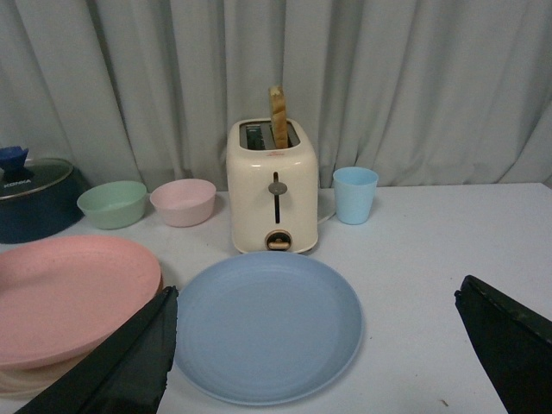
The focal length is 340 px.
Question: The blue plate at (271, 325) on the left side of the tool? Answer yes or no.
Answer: yes

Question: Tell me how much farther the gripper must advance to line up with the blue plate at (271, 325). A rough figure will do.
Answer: approximately 8 inches

